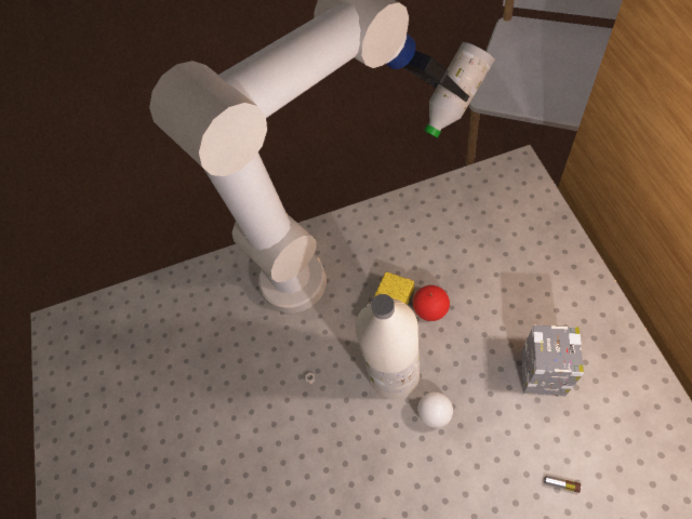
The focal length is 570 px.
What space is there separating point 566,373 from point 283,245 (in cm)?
46.7

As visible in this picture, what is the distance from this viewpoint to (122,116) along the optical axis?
262.1cm

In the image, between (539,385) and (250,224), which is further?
(539,385)

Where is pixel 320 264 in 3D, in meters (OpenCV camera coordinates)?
(-0.049, 0.009, 1.102)

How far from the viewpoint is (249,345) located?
1.078 meters

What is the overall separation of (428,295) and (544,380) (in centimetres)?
23.2

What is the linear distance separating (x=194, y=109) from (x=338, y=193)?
1.626 m

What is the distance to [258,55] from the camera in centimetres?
73.2

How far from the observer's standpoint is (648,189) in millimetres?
1071

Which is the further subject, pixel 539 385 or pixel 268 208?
pixel 539 385

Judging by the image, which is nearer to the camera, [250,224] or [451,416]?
[250,224]

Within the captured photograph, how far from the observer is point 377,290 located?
1056 millimetres

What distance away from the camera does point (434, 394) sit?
948 mm

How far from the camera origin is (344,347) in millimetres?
1053

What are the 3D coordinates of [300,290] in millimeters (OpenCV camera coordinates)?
(-87, 58, 1079)

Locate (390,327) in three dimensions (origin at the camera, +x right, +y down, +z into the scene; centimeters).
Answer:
(5.9, 9.0, 76.7)

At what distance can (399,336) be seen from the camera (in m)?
0.780

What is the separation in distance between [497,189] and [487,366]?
0.369 m

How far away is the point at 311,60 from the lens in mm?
766

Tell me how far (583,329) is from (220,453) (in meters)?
0.668

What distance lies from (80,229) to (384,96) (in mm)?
1402
